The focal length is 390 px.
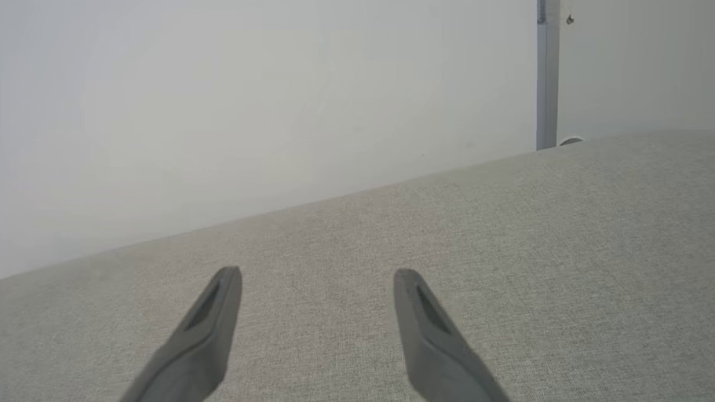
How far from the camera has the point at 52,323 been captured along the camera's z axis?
344 mm

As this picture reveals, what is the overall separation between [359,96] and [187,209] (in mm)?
325

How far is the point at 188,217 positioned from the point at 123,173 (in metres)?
0.120

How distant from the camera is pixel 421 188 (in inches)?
16.32

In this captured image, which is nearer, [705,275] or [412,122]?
[705,275]

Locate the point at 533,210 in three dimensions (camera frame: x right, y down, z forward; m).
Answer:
(0.141, 0.008, 0.334)

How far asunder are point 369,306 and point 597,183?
226 mm

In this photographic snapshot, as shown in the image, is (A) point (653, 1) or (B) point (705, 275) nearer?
(B) point (705, 275)

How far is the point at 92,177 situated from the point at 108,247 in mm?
134

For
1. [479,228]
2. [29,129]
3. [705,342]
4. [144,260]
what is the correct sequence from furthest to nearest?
[29,129], [144,260], [479,228], [705,342]

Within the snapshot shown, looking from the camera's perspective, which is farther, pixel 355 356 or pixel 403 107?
pixel 403 107

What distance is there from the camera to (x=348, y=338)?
25.3cm

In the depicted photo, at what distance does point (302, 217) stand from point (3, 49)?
1.567 ft

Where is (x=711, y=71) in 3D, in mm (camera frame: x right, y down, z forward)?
(524, -193, 630)

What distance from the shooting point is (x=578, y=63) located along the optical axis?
61.5cm

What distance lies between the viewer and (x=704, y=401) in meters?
0.186

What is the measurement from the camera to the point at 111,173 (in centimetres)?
56.9

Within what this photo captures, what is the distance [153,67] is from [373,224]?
0.380m

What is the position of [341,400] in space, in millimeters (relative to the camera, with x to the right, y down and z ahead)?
(-9, 113, 218)

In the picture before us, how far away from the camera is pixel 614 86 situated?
2.082 ft

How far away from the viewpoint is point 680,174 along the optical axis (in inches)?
13.54

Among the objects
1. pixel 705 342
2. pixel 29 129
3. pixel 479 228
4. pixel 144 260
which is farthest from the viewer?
pixel 29 129

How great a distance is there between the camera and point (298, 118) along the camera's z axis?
0.558m
